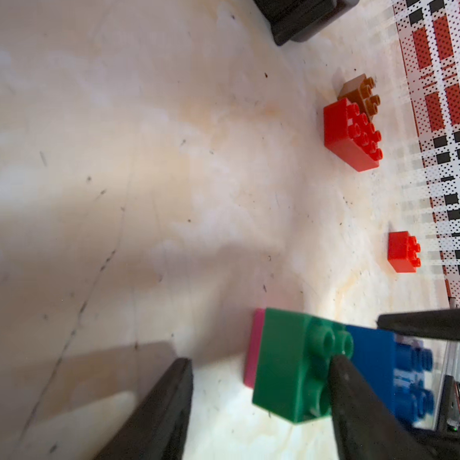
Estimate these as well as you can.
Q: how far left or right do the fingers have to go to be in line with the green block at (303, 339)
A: right: 15 mm
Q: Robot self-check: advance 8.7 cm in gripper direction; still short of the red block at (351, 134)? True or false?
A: true
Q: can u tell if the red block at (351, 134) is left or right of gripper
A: right
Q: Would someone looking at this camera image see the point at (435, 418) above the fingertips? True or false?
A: false
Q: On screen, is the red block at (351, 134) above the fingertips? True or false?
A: true
